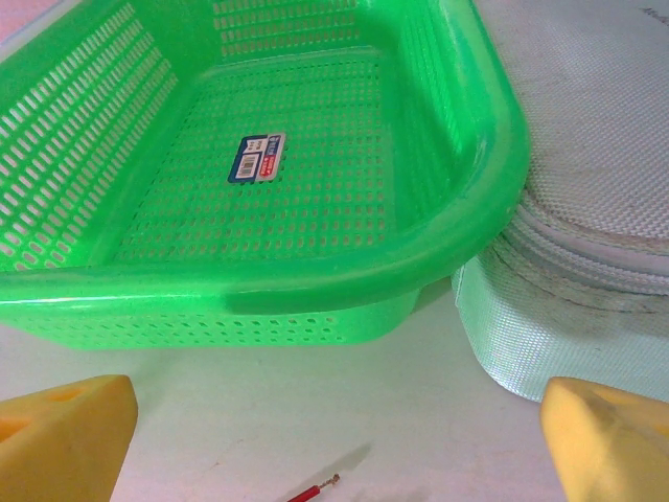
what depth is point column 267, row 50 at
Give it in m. 0.395
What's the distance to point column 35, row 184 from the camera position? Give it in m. 0.232
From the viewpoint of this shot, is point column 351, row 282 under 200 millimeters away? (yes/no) yes
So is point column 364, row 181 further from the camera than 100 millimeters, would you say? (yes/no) yes
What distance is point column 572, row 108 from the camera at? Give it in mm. 134
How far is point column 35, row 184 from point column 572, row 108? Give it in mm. 267
